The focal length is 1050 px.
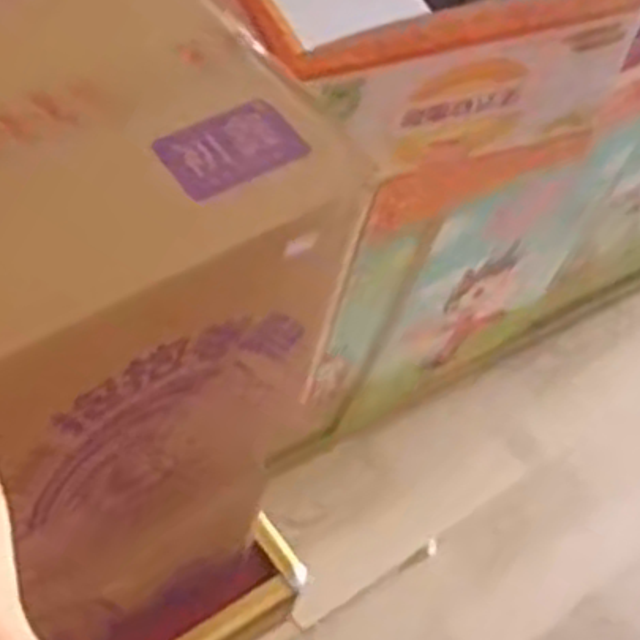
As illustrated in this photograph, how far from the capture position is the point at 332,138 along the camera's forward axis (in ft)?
1.794

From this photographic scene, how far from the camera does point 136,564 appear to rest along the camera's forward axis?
712 mm

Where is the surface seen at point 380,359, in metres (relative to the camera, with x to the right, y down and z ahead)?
(0.083, 0.057, 1.530)

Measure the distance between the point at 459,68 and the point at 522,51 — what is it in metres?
0.066

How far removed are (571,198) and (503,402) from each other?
1.427 feet

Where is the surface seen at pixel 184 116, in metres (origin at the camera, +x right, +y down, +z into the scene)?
(-0.071, -0.106, 0.538)

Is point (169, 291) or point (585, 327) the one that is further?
point (585, 327)

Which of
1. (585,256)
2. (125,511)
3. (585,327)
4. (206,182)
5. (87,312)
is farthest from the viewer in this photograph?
(585,327)

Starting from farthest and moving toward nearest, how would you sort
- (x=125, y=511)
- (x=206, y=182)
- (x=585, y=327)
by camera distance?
1. (x=585, y=327)
2. (x=125, y=511)
3. (x=206, y=182)

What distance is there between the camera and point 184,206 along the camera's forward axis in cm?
50.7

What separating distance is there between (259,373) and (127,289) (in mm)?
155

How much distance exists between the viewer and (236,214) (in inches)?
20.06

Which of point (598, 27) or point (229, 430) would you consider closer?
point (229, 430)

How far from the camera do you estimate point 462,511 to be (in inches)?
65.85

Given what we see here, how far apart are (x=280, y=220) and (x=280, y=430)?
23.4cm

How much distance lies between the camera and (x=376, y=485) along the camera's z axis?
5.533 feet

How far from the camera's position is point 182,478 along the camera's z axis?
2.169 feet

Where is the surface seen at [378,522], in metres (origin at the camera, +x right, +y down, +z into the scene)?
(0.087, 0.315, 1.650)

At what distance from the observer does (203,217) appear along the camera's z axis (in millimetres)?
507

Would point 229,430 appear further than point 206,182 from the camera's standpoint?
Yes

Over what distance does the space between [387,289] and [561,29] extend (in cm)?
44.2

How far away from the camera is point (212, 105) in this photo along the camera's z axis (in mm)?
546

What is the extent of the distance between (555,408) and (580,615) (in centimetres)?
36.4
